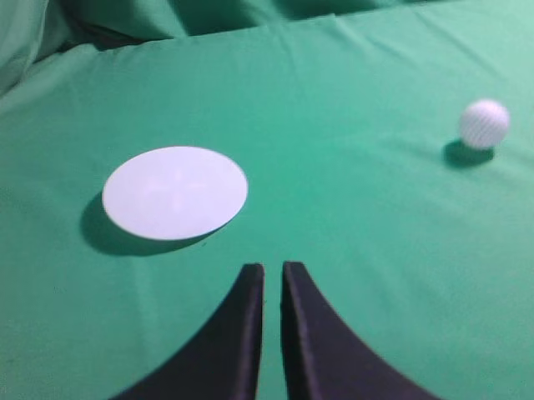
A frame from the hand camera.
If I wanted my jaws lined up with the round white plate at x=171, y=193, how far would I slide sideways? It's 3.3 inches left.
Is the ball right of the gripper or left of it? Right for the ball.
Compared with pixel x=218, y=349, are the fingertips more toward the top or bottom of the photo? The fingertips are closer to the top edge than pixel x=218, y=349.
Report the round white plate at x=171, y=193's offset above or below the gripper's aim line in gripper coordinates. Move the gripper 2.2 inches down.
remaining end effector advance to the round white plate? Approx. 8.5 inches.
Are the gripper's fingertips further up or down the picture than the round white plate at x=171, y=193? In the picture, the gripper's fingertips appear further down.
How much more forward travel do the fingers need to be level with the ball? Approx. 9.3 inches.
